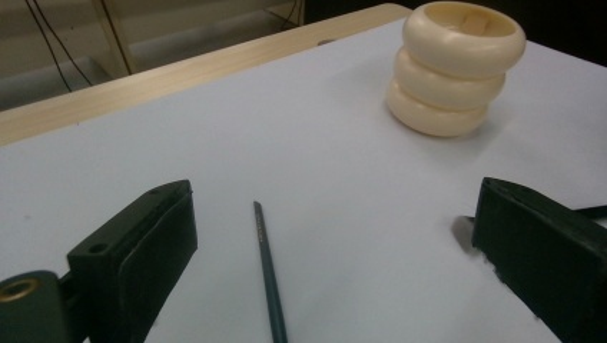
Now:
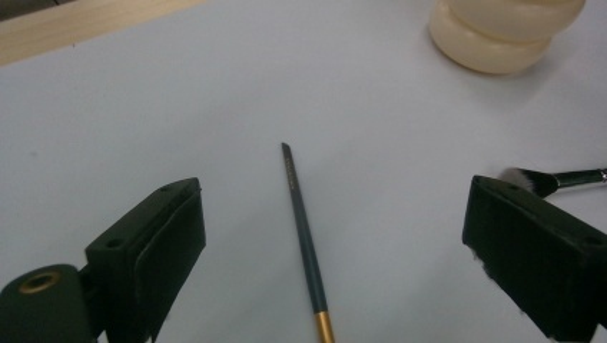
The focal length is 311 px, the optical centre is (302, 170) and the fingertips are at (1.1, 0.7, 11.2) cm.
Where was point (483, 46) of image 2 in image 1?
[432, 115]
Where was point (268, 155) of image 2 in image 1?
[241, 212]
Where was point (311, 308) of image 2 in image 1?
out of view
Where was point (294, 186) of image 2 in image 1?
[263, 239]
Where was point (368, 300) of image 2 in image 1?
out of view
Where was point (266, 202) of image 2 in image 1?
[237, 256]
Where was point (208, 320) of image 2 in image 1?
out of view
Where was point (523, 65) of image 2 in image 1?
[468, 128]
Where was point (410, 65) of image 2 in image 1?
[372, 133]
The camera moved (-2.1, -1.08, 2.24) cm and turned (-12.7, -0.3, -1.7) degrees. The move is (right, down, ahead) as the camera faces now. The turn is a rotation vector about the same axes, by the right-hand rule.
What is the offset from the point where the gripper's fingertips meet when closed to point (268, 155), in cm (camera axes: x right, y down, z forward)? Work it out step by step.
Match in image 1: (241, 212)
Lens distortion: small
With the camera's turn undone = (241, 212) rotated by (12.7, 0.3, 1.7) degrees = (243, 141)
Shift in x = 243 - 268 = -25 px
Pixels from centre = 243 - 302 = -59 px
Depth = (focal length × move right - pixels from centre × move ahead) / shift = (311 × (-2.1) - (-59) × 2.24) / (-25) = (-653.1 - (-132.16)) / (-25) = -520.94 / (-25) = 20.8 cm
Right of the camera = (x - centre x) × depth / focal length = (268 - 302) × 20.8 / 311 = -2.3 cm
Down from the camera = (y - centre y) × depth / focal length = (155 - 170) × 20.8 / 311 = -1.0 cm
From the fingertips = (right, down, depth) - fingertips = (-2.3, -1.0, 20.8) - (1.1, 0.7, 11.2) = (-3.4, -1.7, 9.6) cm
Between the fingers? no
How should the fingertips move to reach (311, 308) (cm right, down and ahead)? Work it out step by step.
Match in image 1: out of view, so can't triangulate
Depth by eye ≈ 16.2 cm
Right of the camera = (x - centre x) × depth / focal length = (311 - 302) × 16.2 / 311 = 0.5 cm
Down from the camera = (y - centre y) × depth / focal length = (308 - 170) × 16.2 / 311 = 7.2 cm
From the fingertips = (right, down, depth) - fingertips = (0.5, 7.2, 16.2) - (1.1, 0.7, 11.2) = (-0.6, 6.5, 5.0) cm
Between the fingers? no
